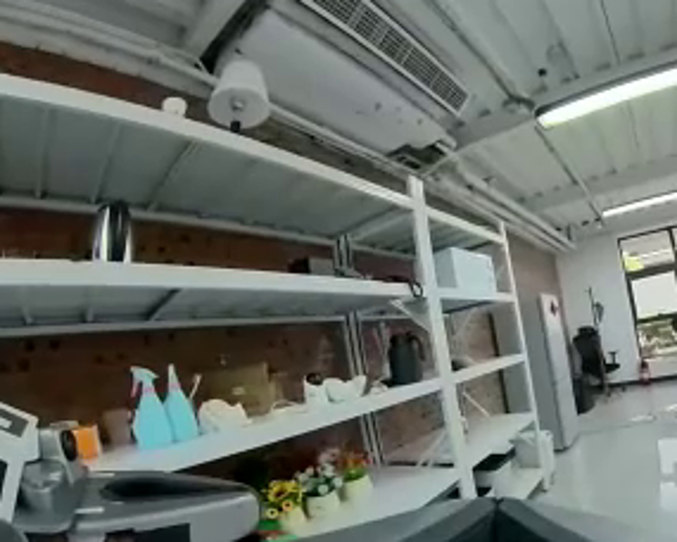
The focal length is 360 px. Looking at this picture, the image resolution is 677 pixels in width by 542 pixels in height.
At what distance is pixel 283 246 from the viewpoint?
6.409 feet

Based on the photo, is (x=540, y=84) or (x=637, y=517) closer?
(x=637, y=517)

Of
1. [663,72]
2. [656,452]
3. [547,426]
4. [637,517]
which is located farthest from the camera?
[547,426]

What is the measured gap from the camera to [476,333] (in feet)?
9.78

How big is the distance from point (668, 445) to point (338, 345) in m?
2.61

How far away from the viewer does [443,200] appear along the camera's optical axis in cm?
327.9

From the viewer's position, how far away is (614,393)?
3938 mm

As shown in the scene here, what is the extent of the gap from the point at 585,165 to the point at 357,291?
330.6 cm

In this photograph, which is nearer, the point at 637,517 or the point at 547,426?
the point at 637,517

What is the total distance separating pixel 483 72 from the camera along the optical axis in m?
2.16

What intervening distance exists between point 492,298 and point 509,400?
154.8 cm

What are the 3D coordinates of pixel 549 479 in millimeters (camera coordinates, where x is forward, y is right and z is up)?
(1887, 1338, -1428)

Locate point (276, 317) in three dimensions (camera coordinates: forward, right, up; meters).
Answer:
(1.791, -0.292, -0.211)

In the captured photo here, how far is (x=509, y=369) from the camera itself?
2.96 m

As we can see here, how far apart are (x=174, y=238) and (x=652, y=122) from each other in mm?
3566

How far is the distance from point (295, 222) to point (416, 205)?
0.58m

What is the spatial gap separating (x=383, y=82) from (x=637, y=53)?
166.0cm

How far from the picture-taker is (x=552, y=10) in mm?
1587

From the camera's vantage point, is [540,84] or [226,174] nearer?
[226,174]

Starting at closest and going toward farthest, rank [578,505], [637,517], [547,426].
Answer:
1. [637,517]
2. [578,505]
3. [547,426]

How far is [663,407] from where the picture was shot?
2.60m

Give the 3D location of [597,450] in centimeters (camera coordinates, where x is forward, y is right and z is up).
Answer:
(218.9, 204.0, -149.1)

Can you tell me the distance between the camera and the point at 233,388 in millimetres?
1322
